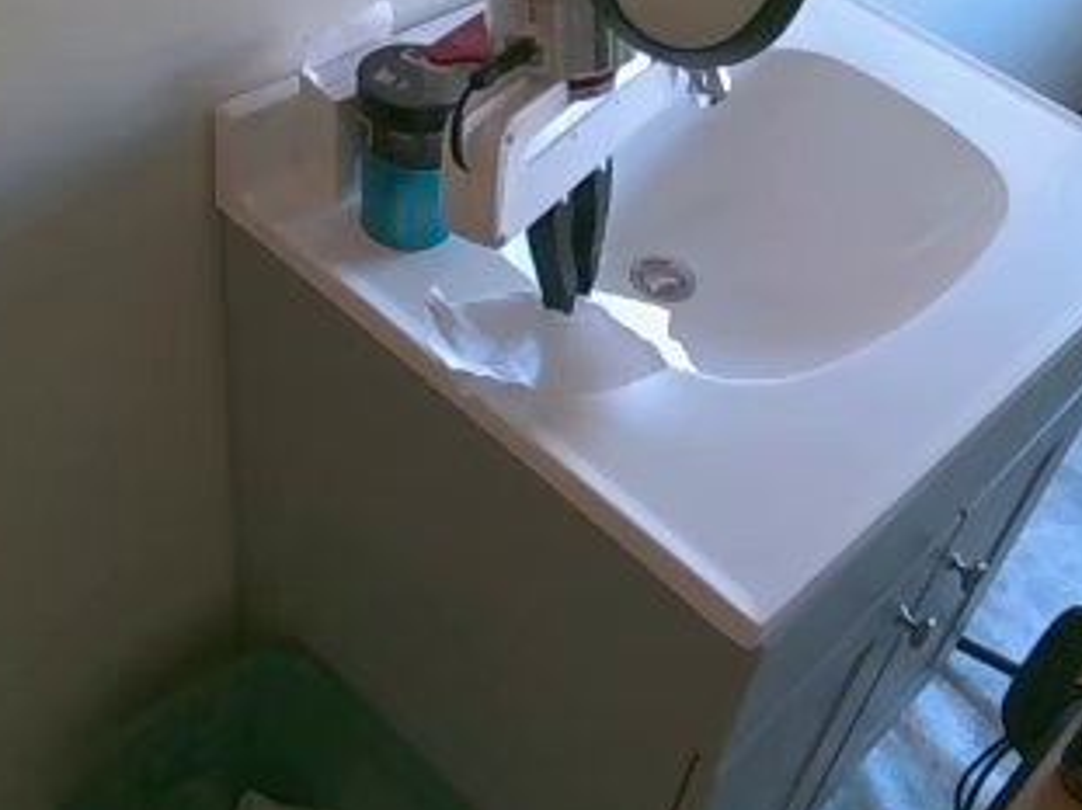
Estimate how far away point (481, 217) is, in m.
0.71
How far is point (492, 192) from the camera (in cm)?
70.7
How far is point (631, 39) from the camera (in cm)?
60.5
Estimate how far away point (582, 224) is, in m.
0.83
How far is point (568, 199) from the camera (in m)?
0.79
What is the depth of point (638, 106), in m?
0.81
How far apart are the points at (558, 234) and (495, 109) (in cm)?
11.6
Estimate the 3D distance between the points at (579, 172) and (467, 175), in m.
0.09
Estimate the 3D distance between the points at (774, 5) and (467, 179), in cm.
19.9
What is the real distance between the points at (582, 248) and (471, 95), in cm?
18.1
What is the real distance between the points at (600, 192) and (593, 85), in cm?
9.8
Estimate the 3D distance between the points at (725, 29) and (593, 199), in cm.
24.4
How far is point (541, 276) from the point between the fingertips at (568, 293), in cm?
3.1
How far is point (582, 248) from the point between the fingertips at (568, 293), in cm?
3.2
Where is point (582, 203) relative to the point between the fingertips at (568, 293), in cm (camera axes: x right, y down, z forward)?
0.8, -5.4, -3.3
